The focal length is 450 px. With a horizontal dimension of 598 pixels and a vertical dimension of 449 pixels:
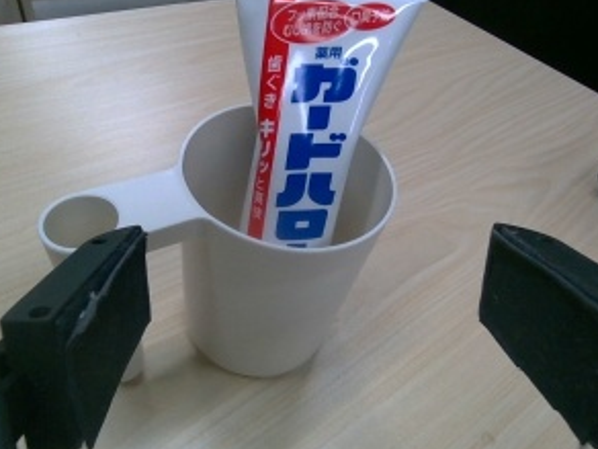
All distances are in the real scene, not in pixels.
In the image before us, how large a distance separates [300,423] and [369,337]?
0.188 feet

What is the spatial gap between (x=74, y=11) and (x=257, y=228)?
158.1 centimetres

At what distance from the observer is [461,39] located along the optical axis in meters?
0.508

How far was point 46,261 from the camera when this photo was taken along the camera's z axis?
0.219 m

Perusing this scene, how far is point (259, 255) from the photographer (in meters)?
0.130

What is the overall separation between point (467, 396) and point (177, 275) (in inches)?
6.09

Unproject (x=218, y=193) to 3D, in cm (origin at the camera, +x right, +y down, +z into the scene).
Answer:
(-3.5, -1.3, 18.7)

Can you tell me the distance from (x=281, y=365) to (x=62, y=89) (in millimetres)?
262

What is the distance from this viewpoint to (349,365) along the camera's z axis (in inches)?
8.46

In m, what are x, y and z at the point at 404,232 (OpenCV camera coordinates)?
(0.065, 0.005, 0.283)

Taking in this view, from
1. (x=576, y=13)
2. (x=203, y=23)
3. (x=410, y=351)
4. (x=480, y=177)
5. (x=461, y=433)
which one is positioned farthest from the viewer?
(x=576, y=13)

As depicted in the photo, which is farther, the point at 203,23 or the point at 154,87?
the point at 203,23

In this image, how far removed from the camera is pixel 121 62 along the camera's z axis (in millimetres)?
353

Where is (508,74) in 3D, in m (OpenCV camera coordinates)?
(0.215, -0.154, 0.467)

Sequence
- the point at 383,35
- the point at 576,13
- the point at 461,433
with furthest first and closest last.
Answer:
1. the point at 576,13
2. the point at 461,433
3. the point at 383,35

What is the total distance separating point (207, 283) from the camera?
15.3 centimetres

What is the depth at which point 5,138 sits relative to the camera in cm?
27.1

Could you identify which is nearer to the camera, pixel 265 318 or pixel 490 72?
pixel 265 318

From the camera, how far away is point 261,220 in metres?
0.153

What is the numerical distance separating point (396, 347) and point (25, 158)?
0.795ft

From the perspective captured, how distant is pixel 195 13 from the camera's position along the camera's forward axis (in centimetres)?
43.6

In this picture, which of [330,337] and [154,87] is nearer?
[330,337]

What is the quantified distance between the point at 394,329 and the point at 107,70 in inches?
11.35
